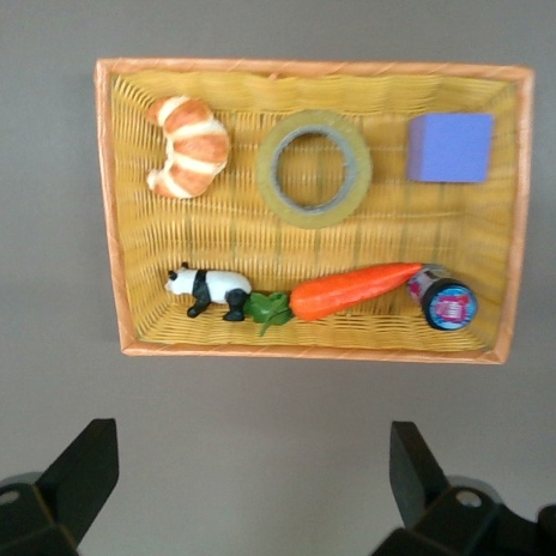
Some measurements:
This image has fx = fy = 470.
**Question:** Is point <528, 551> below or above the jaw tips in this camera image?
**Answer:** Below

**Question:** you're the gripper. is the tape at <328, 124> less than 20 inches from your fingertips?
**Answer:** Yes

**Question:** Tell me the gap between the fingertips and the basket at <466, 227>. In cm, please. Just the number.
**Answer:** 40.2

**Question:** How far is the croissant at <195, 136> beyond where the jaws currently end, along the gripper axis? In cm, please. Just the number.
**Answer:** 28.7

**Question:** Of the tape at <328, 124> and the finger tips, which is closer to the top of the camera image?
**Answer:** The tape at <328, 124>

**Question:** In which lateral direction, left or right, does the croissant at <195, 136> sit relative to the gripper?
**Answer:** left

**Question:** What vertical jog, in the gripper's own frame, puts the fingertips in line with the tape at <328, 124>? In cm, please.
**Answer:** 17.7 up

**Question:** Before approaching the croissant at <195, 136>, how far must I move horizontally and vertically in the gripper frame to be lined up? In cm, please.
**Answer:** 7.2 left, then 16.7 up

